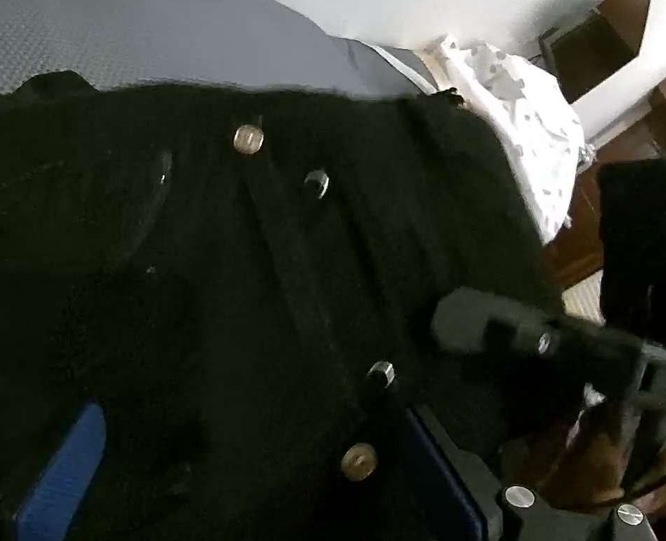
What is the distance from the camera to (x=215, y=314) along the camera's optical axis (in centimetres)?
13.0

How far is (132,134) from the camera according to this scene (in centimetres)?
14.0

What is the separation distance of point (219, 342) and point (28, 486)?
7.3cm

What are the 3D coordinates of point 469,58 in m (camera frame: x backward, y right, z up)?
(-1.096, 0.415, 0.595)

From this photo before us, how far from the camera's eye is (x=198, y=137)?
5.86 inches

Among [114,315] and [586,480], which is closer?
[114,315]

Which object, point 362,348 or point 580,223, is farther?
point 580,223

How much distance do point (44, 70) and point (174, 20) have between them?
17.9 centimetres

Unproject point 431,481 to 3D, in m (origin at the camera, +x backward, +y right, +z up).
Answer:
(-0.091, 0.025, -0.048)

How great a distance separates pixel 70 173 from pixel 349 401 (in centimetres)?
12.3

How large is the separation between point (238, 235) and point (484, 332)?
0.088m

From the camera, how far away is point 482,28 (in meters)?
1.020

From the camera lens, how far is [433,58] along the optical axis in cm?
98.7

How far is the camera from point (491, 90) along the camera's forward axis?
115.1 centimetres

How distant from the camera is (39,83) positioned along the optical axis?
0.160m

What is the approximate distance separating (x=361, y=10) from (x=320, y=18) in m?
0.097

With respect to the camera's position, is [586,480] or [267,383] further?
[586,480]

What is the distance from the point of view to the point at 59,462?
7.3 cm

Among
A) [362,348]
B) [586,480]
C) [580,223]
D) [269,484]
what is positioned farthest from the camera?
[580,223]

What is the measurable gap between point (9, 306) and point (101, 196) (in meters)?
0.049

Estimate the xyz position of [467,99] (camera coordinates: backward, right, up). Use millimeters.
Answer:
(-984, 346, 417)

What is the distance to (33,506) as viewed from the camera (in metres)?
0.058

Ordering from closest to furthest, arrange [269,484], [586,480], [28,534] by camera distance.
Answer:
[28,534], [269,484], [586,480]
